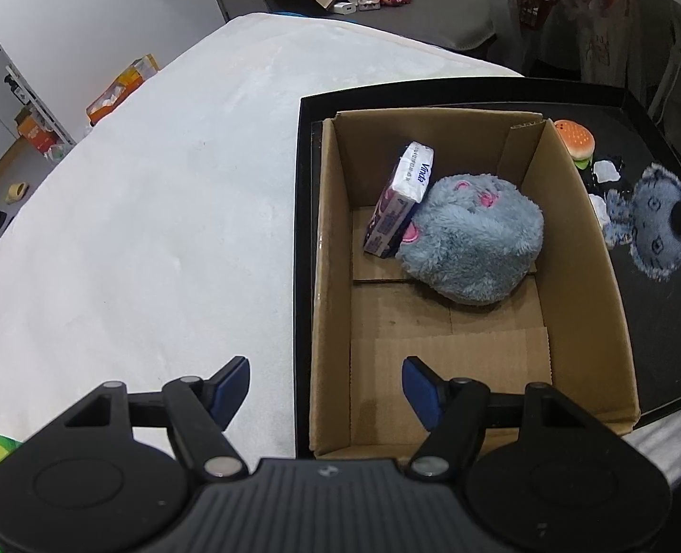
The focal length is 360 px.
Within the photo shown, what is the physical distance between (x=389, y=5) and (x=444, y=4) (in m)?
0.117

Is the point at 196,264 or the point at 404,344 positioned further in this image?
the point at 196,264

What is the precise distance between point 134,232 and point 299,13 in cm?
55.5

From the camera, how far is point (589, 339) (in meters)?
0.160

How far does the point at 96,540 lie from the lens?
0.105 ft

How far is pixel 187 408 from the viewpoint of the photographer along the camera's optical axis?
0.256 feet

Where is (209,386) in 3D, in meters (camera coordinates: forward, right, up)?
(0.099, -0.040, -0.034)

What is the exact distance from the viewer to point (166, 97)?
456 millimetres

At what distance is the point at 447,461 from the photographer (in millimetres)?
61

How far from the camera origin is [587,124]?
0.298 m

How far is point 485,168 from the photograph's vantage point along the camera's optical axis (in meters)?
0.230

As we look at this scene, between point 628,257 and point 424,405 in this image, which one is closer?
point 424,405

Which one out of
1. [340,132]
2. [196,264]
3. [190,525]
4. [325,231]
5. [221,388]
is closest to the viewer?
[190,525]

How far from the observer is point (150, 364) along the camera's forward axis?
25.7 cm

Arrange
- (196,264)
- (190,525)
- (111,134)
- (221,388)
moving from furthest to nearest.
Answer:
1. (111,134)
2. (196,264)
3. (221,388)
4. (190,525)

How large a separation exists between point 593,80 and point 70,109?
5.498 feet

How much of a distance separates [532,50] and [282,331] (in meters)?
0.853

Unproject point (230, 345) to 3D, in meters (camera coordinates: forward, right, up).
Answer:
(0.255, -0.083, -0.053)

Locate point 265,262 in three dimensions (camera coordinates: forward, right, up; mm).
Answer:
(284, -62, 11)

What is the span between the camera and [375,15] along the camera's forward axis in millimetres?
542

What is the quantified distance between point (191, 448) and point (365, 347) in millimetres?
173

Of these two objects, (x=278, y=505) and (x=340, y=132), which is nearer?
(x=278, y=505)

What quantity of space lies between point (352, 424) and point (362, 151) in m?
0.179
